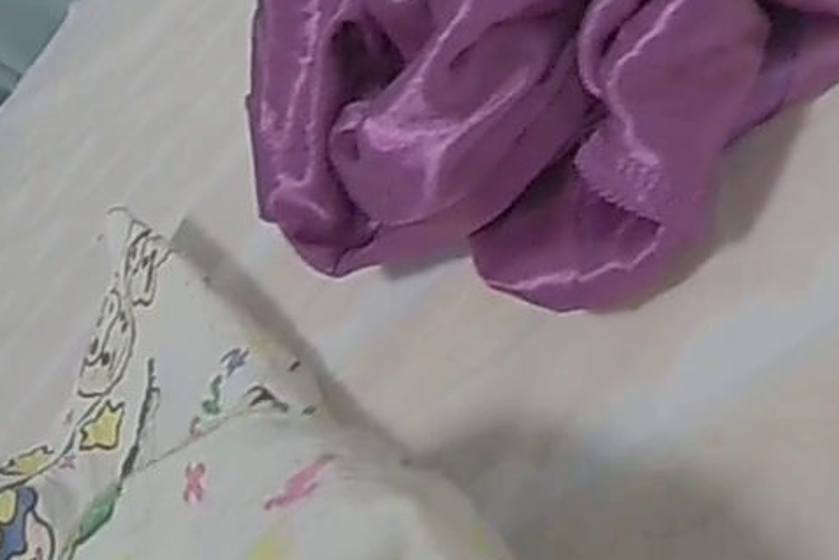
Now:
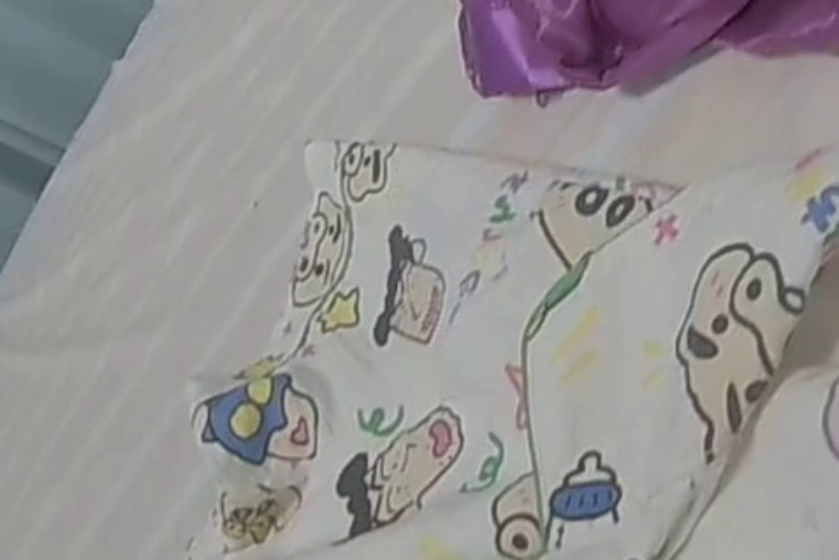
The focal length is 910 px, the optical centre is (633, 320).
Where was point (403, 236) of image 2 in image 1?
[154, 372]
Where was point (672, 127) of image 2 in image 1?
[406, 343]
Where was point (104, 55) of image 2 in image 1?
out of view
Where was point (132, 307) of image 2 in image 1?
out of view
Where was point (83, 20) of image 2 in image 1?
out of view
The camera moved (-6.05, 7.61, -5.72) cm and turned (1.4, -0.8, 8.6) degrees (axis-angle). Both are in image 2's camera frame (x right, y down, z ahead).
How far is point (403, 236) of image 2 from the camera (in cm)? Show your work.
Same point in image 1: (154, 372)
Lens distortion: too large to triangulate
Depth by eye ~ 32.7 cm
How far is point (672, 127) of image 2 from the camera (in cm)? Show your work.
Same point in image 1: (406, 343)
Lens distortion: small
Corrected for the turn = (406, 343) rotated by (-1.4, 0.8, -8.6) degrees = (427, 398)
Disparity in y = 398 - 127 = 271 px
Pixels from centre = 398 - 320 = 78 px
Depth = (focal length * move down - pixels from centre * move ahead) / disparity = (910 * 7.61 - 78 * (-5.72)) / 271 = (6925.1 - (-446.16)) / 271 = 7371.26 / 271 = 27.2 cm
